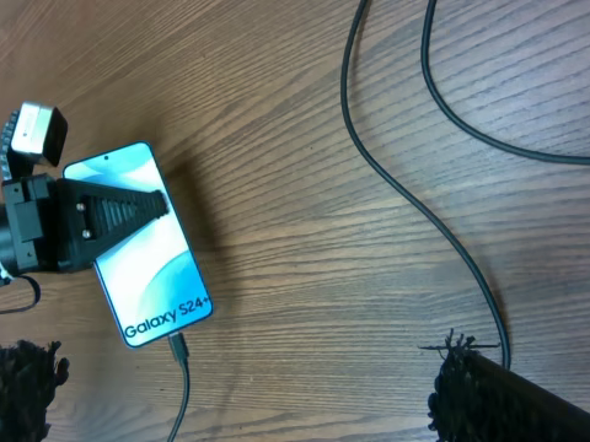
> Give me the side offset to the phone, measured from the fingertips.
left by 82 millimetres
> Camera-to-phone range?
approximately 317 millimetres
